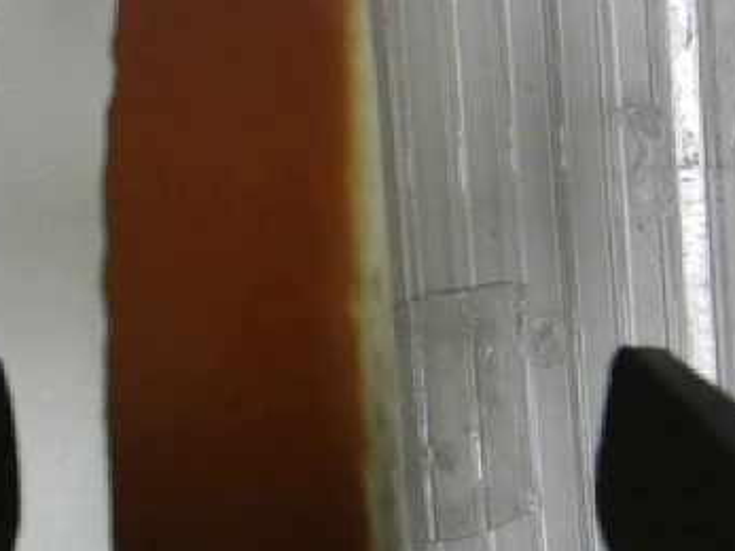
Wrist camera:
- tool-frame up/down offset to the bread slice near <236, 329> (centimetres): up by 3
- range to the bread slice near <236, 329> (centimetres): 8
